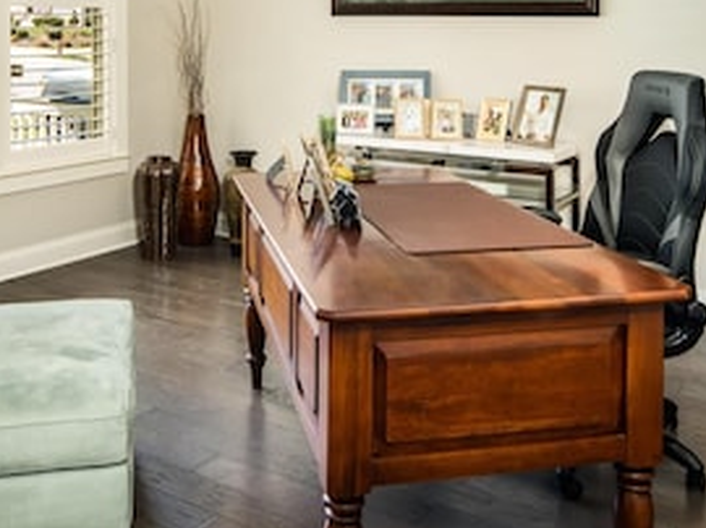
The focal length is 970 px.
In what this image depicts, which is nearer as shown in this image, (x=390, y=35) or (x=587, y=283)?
(x=587, y=283)

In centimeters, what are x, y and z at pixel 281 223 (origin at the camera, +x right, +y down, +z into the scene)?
(-20, -11, 262)

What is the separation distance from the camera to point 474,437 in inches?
76.2

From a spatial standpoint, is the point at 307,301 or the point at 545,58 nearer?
the point at 307,301

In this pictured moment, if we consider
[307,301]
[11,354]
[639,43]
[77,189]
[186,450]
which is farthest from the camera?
[77,189]

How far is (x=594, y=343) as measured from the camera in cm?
197

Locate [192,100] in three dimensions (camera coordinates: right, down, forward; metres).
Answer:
(-1.02, -1.04, 6.03)

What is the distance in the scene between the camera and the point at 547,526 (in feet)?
8.71

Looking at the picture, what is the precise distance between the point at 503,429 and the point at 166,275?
11.7 ft

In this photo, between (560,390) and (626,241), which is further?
(626,241)

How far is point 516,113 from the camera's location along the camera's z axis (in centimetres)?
494

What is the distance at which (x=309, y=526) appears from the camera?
260 centimetres

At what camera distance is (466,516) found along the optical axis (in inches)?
106

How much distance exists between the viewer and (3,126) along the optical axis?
5.02 m

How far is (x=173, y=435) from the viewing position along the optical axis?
10.4 ft

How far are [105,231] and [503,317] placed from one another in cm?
432

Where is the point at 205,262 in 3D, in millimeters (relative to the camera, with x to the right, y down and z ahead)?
(-857, -13, 5572)

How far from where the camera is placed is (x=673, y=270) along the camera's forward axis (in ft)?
8.93

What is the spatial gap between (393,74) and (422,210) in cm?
268

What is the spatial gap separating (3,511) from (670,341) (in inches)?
70.3

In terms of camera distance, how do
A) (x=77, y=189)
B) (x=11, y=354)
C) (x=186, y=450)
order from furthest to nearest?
(x=77, y=189)
(x=186, y=450)
(x=11, y=354)

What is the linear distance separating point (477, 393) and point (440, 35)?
11.9 feet

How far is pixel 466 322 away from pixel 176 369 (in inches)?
83.4
